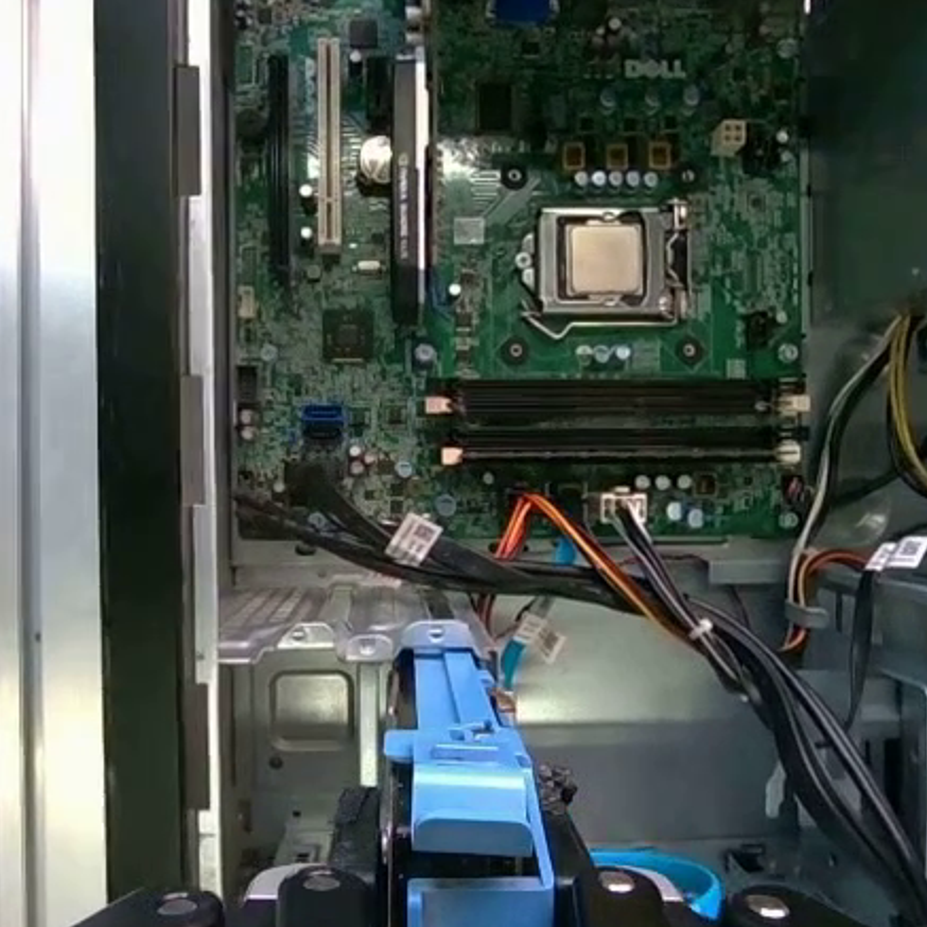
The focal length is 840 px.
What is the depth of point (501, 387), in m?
0.35
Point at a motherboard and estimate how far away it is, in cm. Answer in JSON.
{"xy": [518, 191], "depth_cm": 35.7}
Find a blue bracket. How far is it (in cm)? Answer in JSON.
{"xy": [476, 800], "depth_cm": 12.3}
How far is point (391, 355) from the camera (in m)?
0.36
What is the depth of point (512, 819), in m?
0.12
